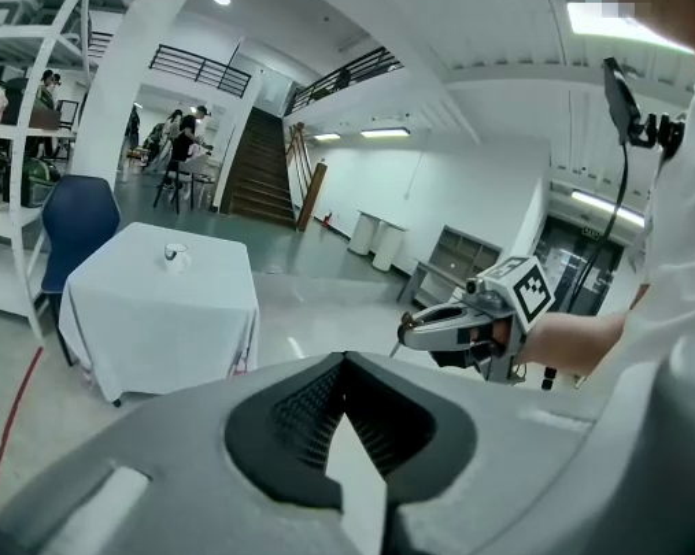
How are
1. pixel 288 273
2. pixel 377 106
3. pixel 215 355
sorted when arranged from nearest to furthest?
pixel 215 355
pixel 288 273
pixel 377 106

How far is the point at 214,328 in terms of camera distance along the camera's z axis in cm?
63.5

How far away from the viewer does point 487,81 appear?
3.974 ft

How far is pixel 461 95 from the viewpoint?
170.9 centimetres

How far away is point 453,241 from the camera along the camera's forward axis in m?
2.621

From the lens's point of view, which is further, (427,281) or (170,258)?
(427,281)

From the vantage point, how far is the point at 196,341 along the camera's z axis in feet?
2.042

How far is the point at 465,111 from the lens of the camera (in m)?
1.878

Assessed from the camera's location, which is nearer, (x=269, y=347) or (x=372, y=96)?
(x=269, y=347)

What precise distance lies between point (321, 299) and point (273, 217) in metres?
1.994

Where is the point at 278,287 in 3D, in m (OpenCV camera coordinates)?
(-0.643, 0.097, 1.901)

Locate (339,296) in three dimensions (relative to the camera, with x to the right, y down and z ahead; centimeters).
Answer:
(-9.4, 22.0, 235.3)

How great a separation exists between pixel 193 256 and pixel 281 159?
4.329 metres

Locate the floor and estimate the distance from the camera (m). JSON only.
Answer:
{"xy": [311, 322], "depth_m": 1.877}

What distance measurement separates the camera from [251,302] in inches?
27.58

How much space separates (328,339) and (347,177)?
3860 mm

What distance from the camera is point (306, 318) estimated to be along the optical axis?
1902 mm

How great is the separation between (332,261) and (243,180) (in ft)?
7.447
